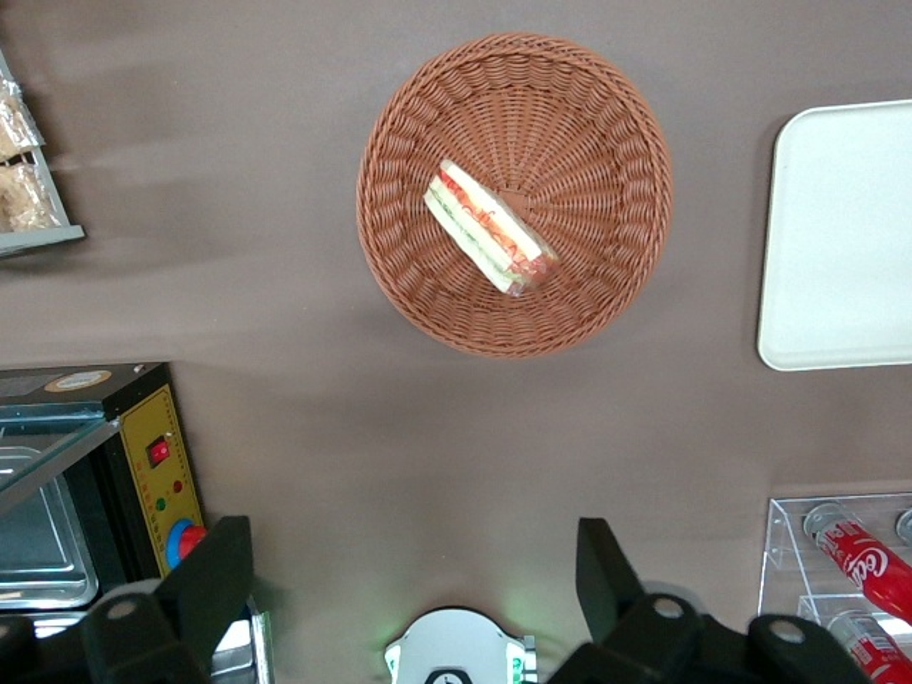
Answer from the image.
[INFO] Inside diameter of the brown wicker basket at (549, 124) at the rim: 0.274 meters
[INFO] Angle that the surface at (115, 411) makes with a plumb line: 1°
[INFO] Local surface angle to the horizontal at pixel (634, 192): 60°
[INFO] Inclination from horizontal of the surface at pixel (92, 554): 2°
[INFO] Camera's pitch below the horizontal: 72°
